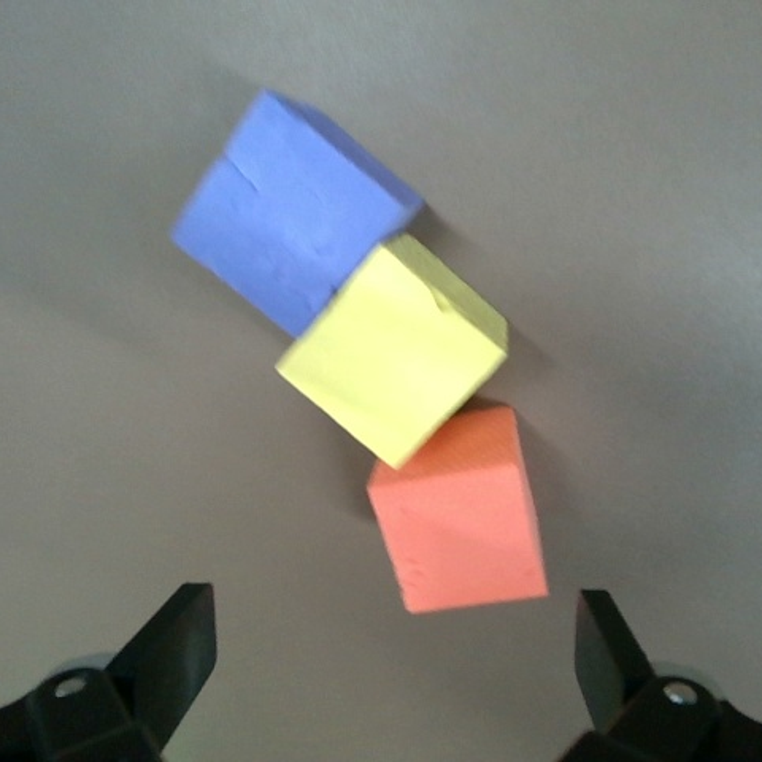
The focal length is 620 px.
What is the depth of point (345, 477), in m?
0.308
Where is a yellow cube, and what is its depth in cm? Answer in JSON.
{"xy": [394, 348], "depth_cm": 22.2}
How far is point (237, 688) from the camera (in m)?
0.362
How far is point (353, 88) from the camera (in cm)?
24.7
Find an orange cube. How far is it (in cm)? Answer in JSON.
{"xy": [457, 513], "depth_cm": 24.2}
